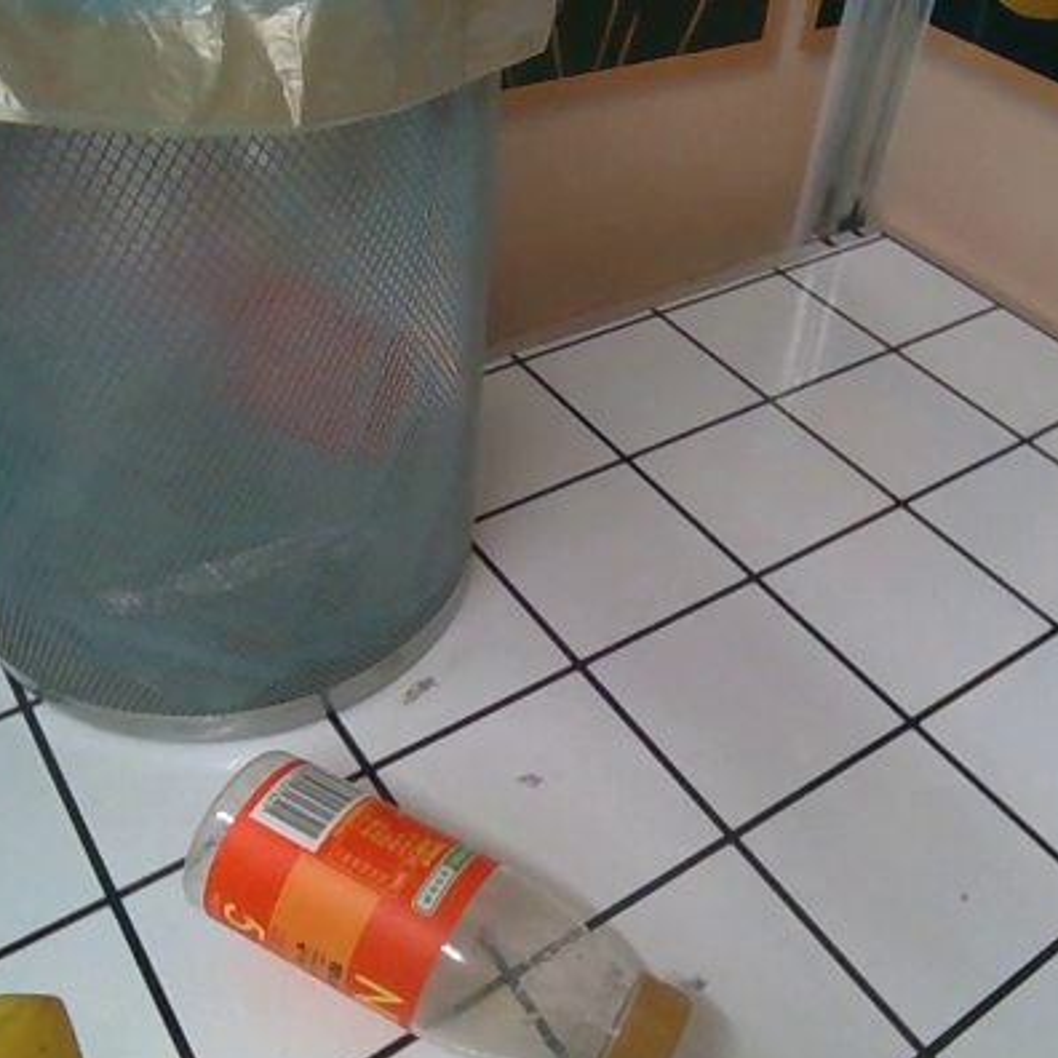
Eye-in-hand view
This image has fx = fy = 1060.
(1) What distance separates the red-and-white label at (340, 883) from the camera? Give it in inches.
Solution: 12.3 in
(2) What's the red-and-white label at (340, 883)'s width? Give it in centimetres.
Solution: 5.3 cm
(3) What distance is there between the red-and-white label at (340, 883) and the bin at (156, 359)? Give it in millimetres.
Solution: 155 mm
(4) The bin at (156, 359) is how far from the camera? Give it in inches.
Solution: 10.8 in
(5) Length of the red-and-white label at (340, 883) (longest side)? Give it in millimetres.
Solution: 74 mm
